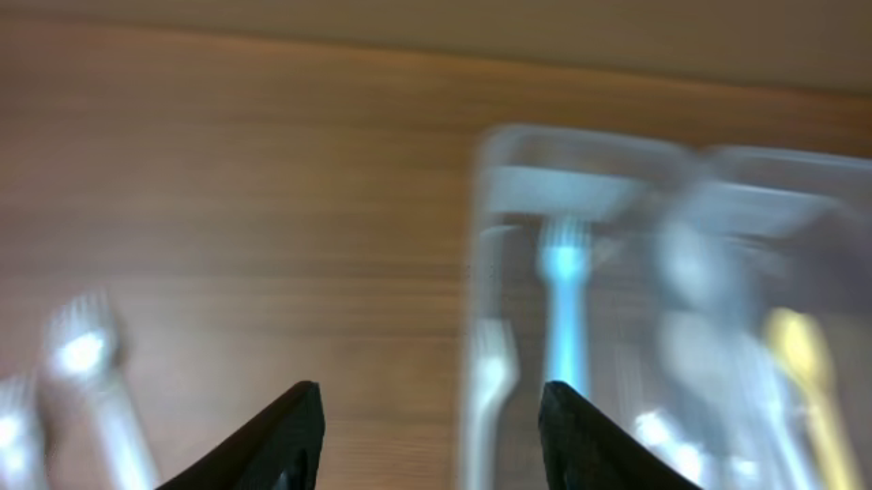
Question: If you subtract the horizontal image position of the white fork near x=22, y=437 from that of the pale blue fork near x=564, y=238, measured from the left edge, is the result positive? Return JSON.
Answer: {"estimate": "yes"}

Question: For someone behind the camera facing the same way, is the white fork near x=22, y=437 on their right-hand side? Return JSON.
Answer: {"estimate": "no"}

